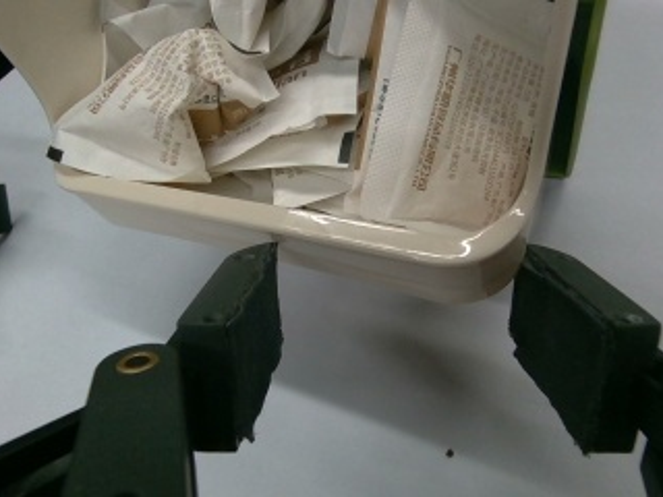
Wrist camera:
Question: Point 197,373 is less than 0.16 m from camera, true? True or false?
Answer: True.

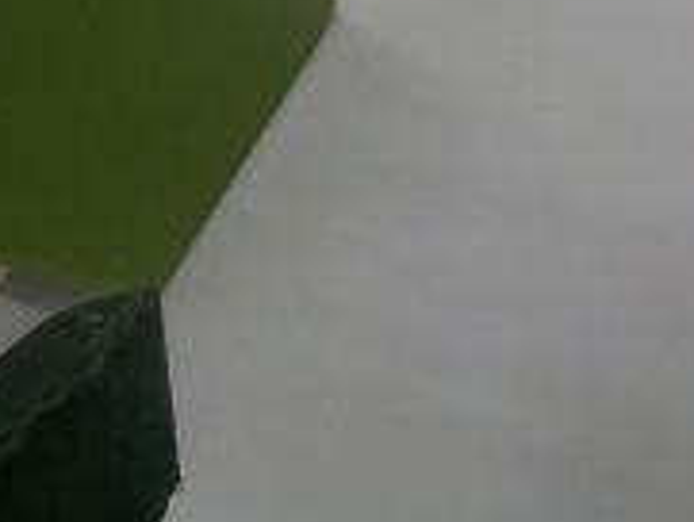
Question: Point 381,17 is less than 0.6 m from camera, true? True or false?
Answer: True.

